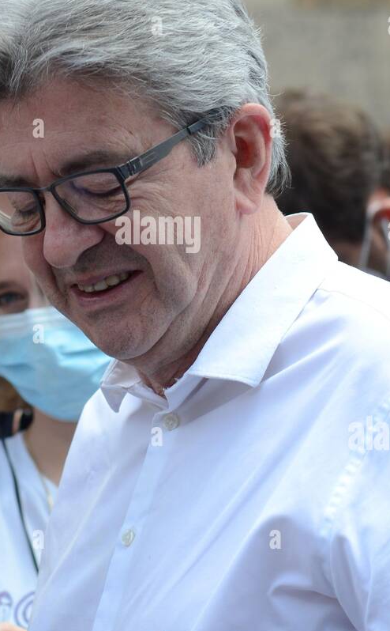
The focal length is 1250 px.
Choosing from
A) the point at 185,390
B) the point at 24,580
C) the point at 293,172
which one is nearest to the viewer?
the point at 185,390

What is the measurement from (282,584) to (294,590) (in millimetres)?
17

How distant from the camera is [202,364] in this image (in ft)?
5.82

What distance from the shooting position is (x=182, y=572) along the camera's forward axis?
168 cm

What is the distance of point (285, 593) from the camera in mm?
1571

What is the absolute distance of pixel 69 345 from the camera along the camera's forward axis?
266 cm

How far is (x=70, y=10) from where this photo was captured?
1.75m

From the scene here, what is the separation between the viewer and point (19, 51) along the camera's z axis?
69.4 inches

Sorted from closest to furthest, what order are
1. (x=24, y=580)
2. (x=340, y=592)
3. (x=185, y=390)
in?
1. (x=340, y=592)
2. (x=185, y=390)
3. (x=24, y=580)

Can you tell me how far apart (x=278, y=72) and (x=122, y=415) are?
5.62m

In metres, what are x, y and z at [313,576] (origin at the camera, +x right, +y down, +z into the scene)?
(0.14, 0.32, 1.54)

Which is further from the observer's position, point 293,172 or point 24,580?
point 293,172

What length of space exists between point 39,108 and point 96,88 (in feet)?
0.31

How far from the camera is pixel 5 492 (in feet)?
8.60

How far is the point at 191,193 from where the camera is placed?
180 cm

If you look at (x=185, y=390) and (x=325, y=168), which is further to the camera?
(x=325, y=168)

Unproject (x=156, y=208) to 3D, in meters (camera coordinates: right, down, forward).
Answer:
(-0.05, -0.15, 1.78)

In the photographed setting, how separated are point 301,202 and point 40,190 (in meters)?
1.47

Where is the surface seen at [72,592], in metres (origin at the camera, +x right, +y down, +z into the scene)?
(-0.19, 0.42, 1.91)

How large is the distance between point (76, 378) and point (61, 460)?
0.19 m

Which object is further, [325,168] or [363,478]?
[325,168]

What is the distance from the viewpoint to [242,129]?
1.87 m

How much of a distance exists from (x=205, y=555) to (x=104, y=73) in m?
0.67
